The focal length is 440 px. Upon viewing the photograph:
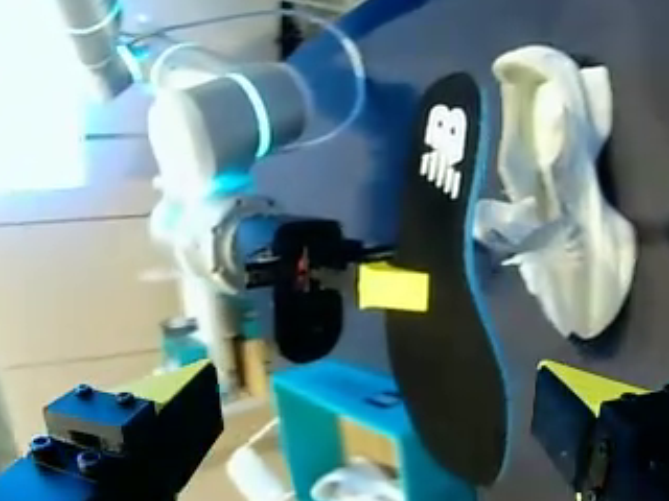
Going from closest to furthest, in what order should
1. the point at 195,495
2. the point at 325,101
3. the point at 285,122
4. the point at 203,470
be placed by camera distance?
the point at 285,122, the point at 325,101, the point at 195,495, the point at 203,470

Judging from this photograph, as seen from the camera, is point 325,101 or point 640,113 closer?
point 640,113

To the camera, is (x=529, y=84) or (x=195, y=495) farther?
(x=195, y=495)

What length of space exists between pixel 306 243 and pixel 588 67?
34.4 centimetres

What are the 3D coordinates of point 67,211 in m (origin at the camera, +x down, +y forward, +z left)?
(-0.157, 1.946, 1.357)

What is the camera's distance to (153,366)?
7.729ft

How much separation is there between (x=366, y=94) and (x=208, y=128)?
373 millimetres

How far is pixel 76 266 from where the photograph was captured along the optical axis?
202.6cm

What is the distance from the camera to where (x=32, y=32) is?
3.923 ft

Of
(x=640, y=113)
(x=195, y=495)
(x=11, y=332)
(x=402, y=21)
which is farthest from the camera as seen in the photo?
(x=195, y=495)

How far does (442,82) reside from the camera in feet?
0.839

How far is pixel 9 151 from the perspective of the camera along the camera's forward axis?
1.342m

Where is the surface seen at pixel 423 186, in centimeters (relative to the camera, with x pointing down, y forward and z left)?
(-3.7, 25.4, -5.2)

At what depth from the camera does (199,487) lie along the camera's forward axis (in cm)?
239.8

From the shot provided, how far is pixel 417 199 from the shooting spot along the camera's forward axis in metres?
0.256

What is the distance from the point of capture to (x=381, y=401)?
0.619 m

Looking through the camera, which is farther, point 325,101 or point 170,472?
point 325,101

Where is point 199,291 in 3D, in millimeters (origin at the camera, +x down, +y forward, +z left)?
(189, 1910, 602)

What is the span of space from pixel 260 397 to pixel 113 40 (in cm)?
174.4

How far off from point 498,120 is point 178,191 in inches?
14.80

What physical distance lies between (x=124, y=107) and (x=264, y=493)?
1876mm

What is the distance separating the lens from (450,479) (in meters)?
0.552

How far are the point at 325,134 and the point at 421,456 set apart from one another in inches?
22.76
